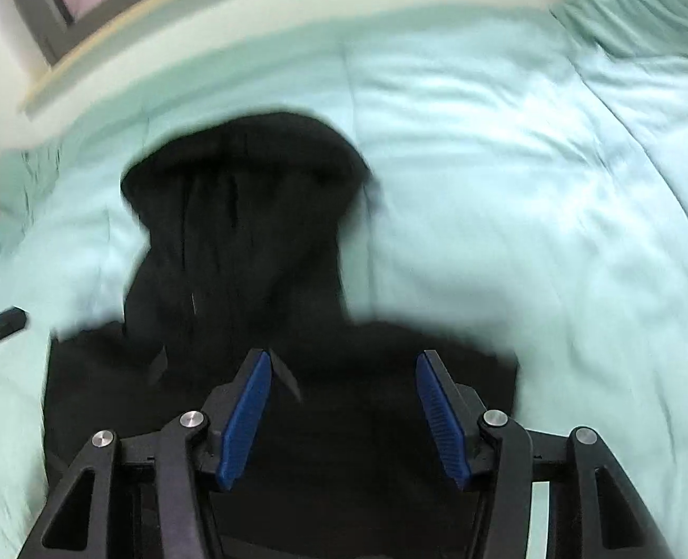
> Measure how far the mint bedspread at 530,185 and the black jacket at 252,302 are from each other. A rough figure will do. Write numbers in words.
Eleven inches.
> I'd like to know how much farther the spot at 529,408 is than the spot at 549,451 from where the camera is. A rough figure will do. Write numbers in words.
Five inches.
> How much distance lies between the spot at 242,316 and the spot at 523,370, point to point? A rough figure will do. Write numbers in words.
Nine inches.
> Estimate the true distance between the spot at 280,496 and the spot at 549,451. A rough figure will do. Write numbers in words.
Seven inches.
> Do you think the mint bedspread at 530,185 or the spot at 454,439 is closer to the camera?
The spot at 454,439.
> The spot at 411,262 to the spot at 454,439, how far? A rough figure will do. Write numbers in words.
Eight inches.
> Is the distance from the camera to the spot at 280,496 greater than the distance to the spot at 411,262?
No.
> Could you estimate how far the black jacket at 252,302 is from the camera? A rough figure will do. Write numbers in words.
Nine inches.
